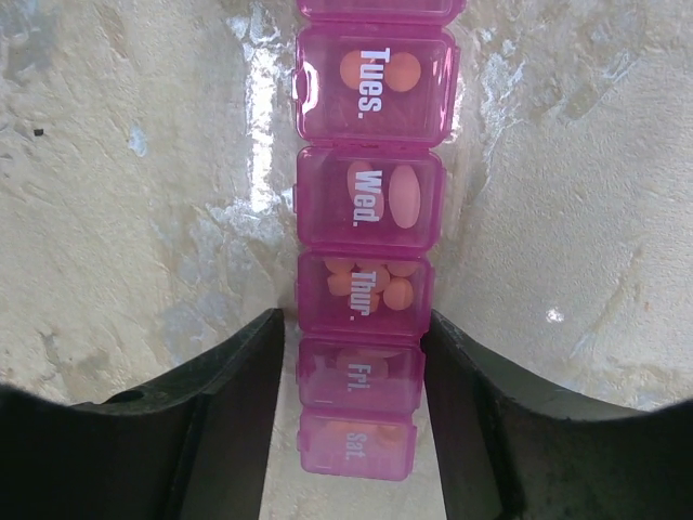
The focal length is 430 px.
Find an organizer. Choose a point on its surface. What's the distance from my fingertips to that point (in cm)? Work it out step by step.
Where the fingertips would meet: pixel (351, 318), depth ≈ 14.9 cm
Organizer: pixel (376, 60), depth ≈ 10.4 cm
Ahead = object depth - fingertip depth = 10.4 - 14.9 = -4.5 cm
Right of the fingertips ≈ 0.7 cm
Down from the fingertips ≈ -6.8 cm
Total distance = √(ahead² + right² + down²) = √((-4.5)² + 0.7² + (-6.8)²) = 8.2 cm
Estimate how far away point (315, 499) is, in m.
0.187
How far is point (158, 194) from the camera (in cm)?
14.1
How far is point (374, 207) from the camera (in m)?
0.116
